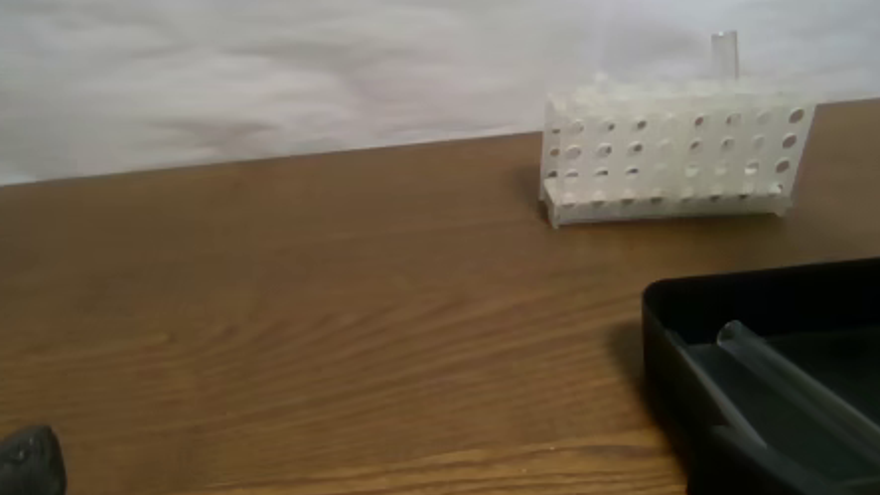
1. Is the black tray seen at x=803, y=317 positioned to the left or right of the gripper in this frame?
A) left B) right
B
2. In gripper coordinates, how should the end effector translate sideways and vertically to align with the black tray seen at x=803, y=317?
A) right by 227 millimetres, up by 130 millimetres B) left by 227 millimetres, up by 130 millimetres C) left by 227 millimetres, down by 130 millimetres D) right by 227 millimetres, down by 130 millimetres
D
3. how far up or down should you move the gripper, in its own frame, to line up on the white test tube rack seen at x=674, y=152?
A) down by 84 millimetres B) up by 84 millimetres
A
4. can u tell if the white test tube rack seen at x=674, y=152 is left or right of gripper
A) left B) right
B
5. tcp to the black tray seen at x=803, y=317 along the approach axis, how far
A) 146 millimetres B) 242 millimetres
B
